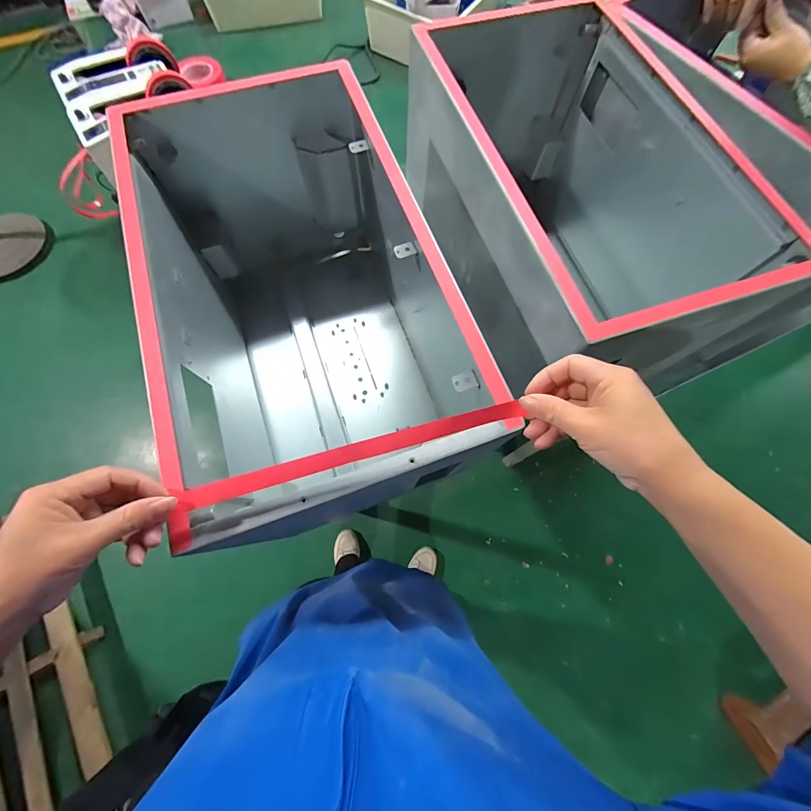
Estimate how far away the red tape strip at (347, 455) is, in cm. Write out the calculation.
Endpoints: (177, 502), (521, 407)
True size: about 27.7 cm
Size in the image = sqrt((521 - 177)^2 + (502 - 407)^2) = 357 px
Focal length: about 340 px
Distance from the camera = focal length * true size / size in the image = 340 * 27.7 / 357 = 26.4 cm
